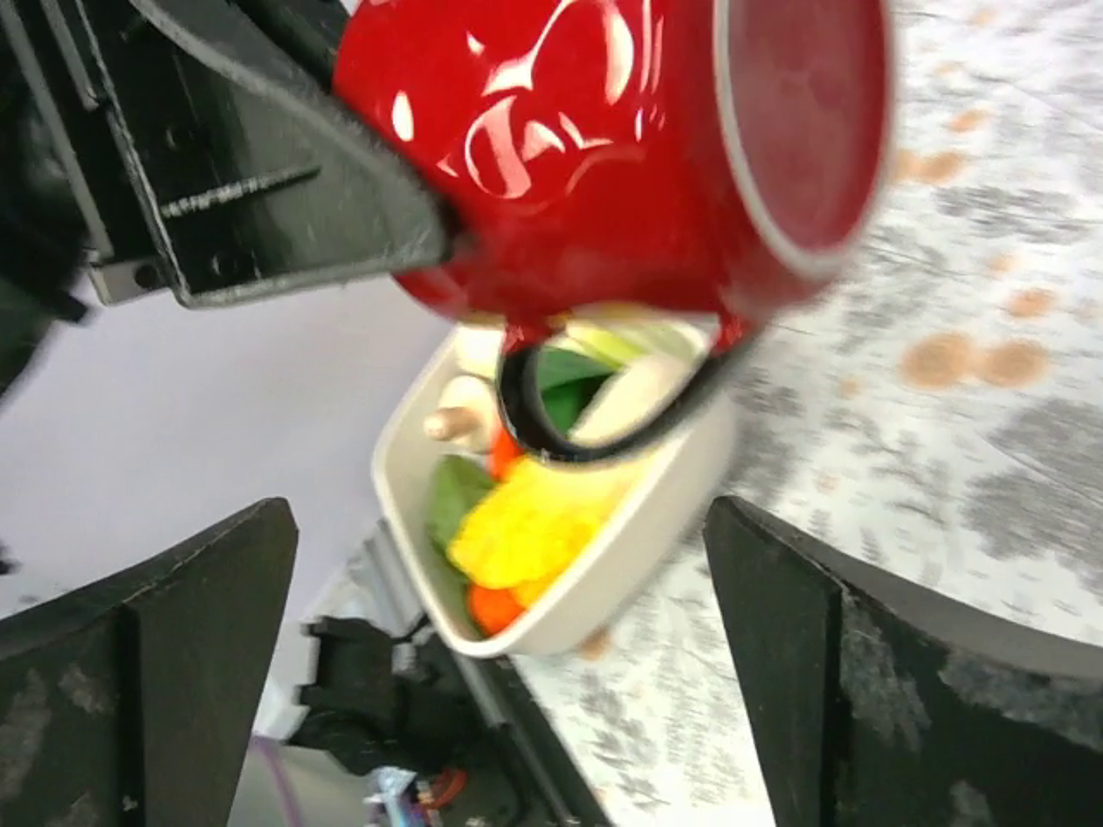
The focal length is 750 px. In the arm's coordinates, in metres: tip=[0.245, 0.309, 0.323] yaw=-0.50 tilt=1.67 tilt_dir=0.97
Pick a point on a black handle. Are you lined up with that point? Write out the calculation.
Black handle: at (535, 431)
Going straight down, the gripper lands: below the image
Error right in the image ≈ -0.004 m
Error up in the image ≈ 0.039 m
Image right, in the arm's axes = (cos(yaw), sin(yaw)) = (cos(-0.50), sin(-0.50)) = (0.878, -0.479)
Image up, in the arm's axes = (-sin(yaw), cos(yaw)) = (0.479, 0.878)
Move = error right × image right + error up × image up = -0.004 × (0.878, -0.479) + 0.039 × (0.479, 0.878) = (0.015, 0.036) m
Goal = tip + move = (0.245, 0.309) + (0.015, 0.036) = (0.260, 0.345) m
Length of the move = √(0.015² + 0.036²) = 0.039 m
Lined up (within 0.02 m)? 0.039 ≥ 0.02, so no
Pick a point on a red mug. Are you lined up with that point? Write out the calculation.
Red mug: at (645, 138)
Going straight down, the gripper lands: below the image
Error right in the image ≈ 0.065 m
Error up in the image ≈ 0.016 m
Image right, in the arm's axes = (cos(yaw), sin(yaw)) = (cos(-0.50), sin(-0.50)) = (0.878, -0.479)
Image up, in the arm's axes = (-sin(yaw), cos(yaw)) = (0.479, 0.878)
Move = error right × image right + error up × image up = 0.065 × (0.878, -0.479) + 0.016 × (0.479, 0.878) = (0.065, -0.017) m
Goal = tip + move = (0.245, 0.309) + (0.065, -0.017) = (0.310, 0.292) m
Length of the move = √(0.065² + (-0.017)²) = 0.067 m
Lined up (within 0.02 m)? 0.067 ≥ 0.02, so no
